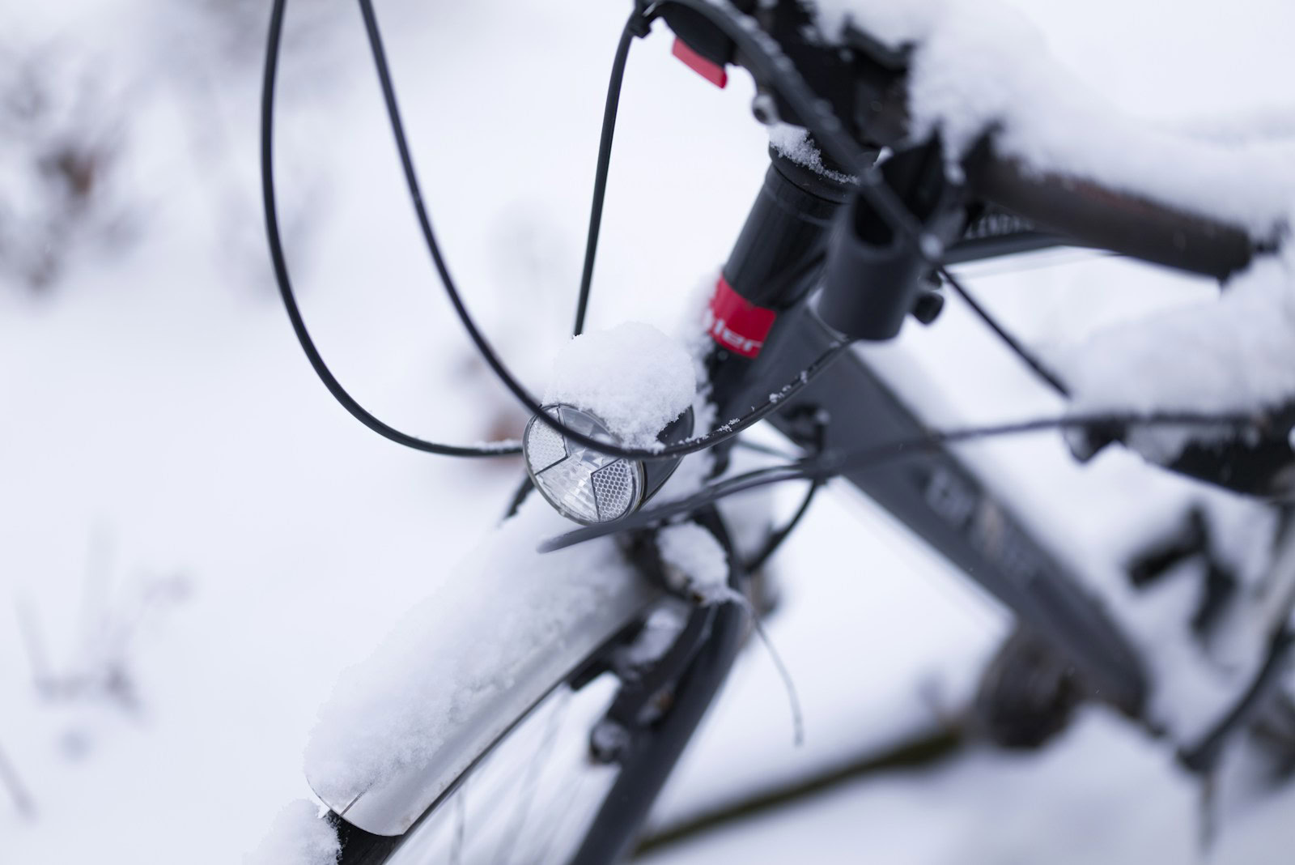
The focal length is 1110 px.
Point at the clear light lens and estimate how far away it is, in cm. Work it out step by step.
Location: (580, 469)
Edges: (530, 423), (630, 512)
Apparent size = √((630 − 530)² + (512 − 423)²) = 134 px
Physical size ≈ 6.3 cm
Depth = focal length × physical size / apparent size = 1110 × 6.3 / 134 = 52.2 cm
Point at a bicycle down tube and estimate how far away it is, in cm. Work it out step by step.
Location: (882, 423)
Edges: (735, 251), (1135, 713)
Apparent size = √((1135 − 735)² + (713 − 251)²) = 611 px
Physical size ≈ 37.8 cm
Depth = focal length × physical size / apparent size = 1110 × 37.8 / 611 = 68.7 cm
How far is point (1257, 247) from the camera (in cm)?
43.4
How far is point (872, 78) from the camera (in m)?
0.433
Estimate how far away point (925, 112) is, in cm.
41.7
